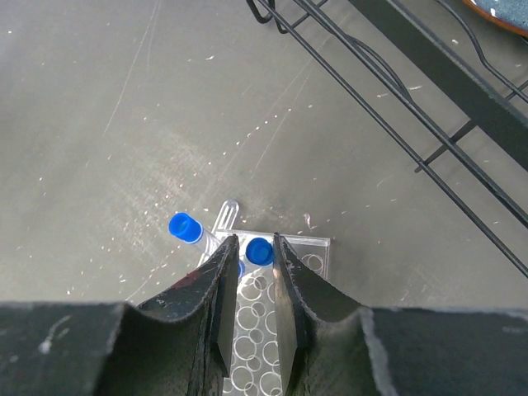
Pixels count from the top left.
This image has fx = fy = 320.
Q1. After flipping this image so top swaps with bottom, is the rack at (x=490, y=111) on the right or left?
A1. right

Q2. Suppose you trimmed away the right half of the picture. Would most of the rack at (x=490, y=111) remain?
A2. no

